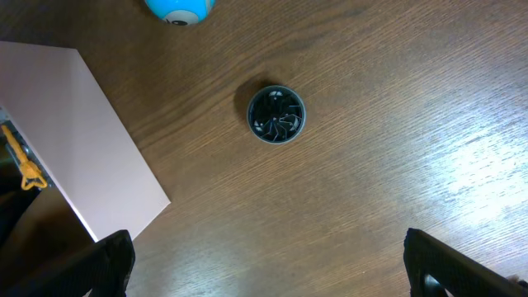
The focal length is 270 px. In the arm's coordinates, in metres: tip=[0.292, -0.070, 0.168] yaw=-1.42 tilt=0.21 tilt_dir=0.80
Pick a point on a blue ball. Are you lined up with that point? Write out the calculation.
Blue ball: pixel (182, 12)
Going straight down, the gripper lands at: (284, 142)
Gap right in the picture ≈ -0.079 m
Gap up in the picture ≈ 0.105 m
Picture right, in the arm's axes = (cos(yaw), sin(yaw)) = (cos(-1.42), sin(-1.42)) = (0.150, -0.989)
Picture up, in the arm's axes = (-sin(yaw), cos(yaw)) = (0.989, 0.150)
Move = gap right × picture right + gap up × picture up = -0.079 × (0.150, -0.989) + 0.105 × (0.989, 0.150) = (0.092, 0.094) m
New position = tip + move = (0.292, -0.070) + (0.092, 0.094) = (0.384, 0.024) m
Length of the move = √(0.092² + 0.094²) = 0.132 m
Lined up (within 0.02 m)? 0.132 ≥ 0.02, so no
